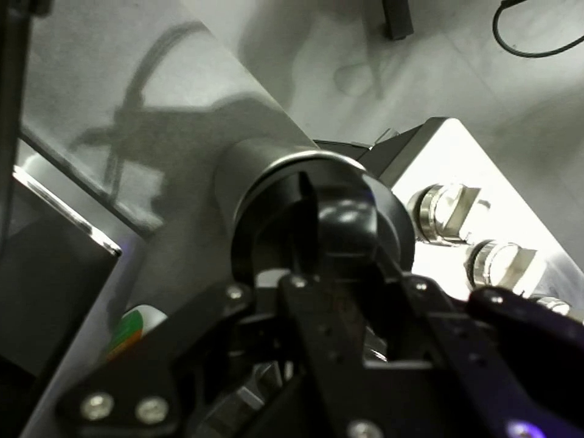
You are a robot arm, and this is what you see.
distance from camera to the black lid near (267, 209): 17 centimeters
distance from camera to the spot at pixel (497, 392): 8 centimeters
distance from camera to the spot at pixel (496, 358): 9 centimeters
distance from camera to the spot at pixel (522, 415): 8 centimeters
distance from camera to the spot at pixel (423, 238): 36 centimeters
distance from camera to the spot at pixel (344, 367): 9 centimeters
